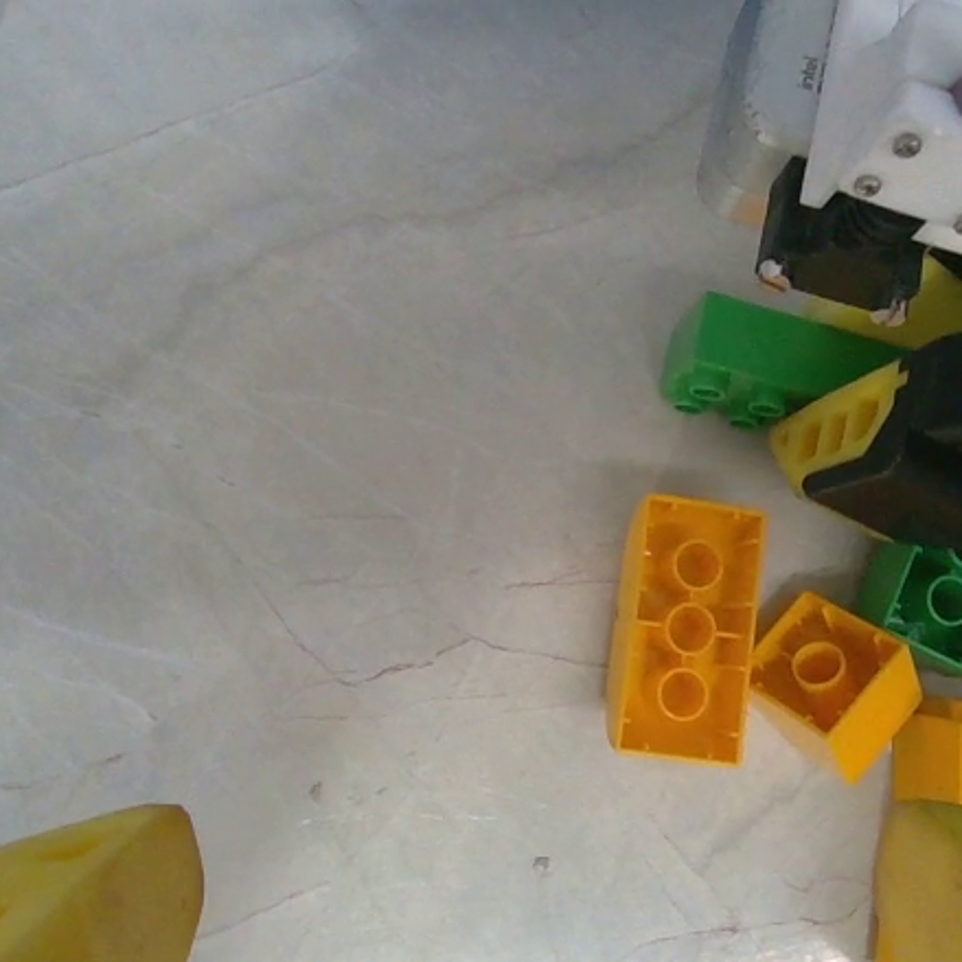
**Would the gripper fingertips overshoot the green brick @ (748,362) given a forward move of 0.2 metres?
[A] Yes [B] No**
[A]

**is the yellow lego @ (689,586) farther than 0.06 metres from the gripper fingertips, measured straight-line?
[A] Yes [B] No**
[A]

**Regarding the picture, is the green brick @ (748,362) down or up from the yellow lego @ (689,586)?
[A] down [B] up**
[B]

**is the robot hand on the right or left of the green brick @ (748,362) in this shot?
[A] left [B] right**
[A]

